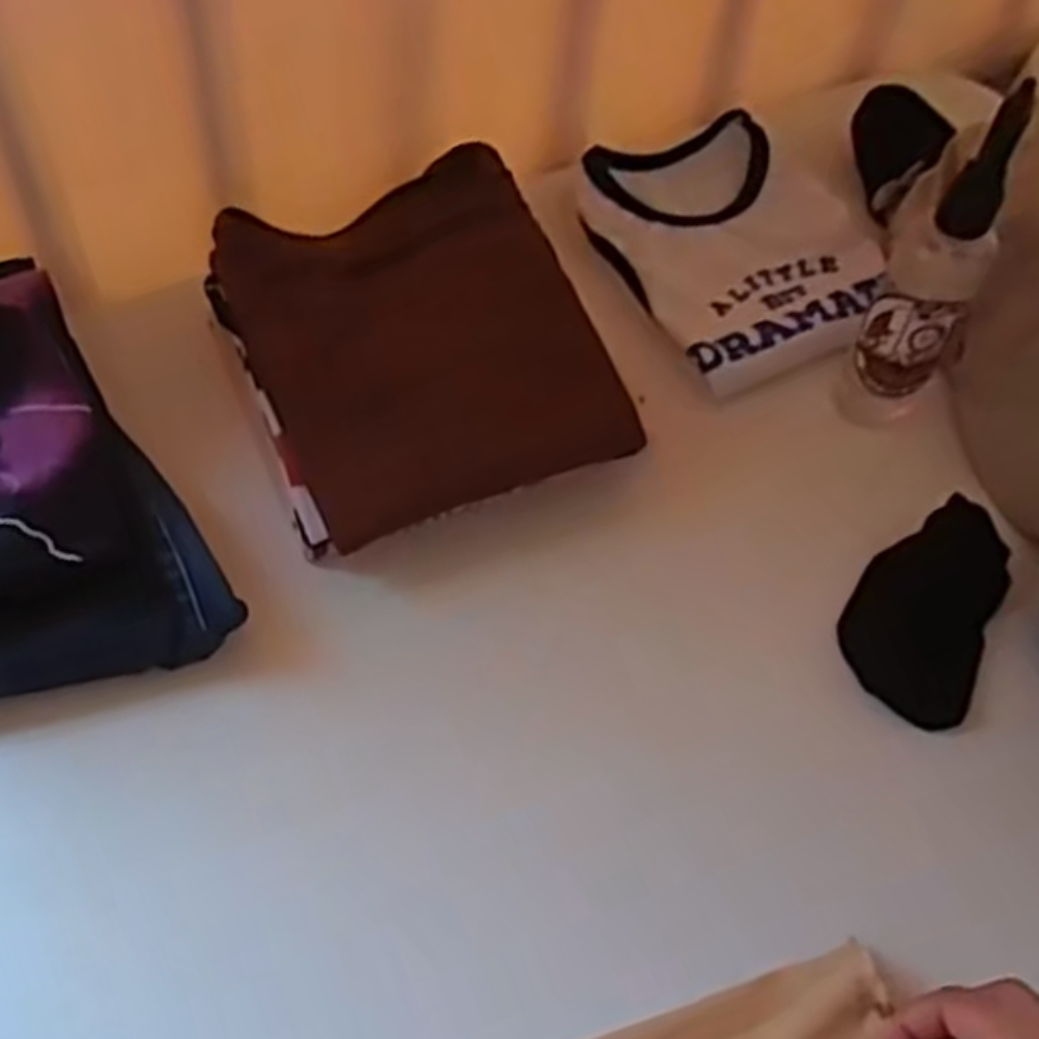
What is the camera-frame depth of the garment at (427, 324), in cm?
68.4
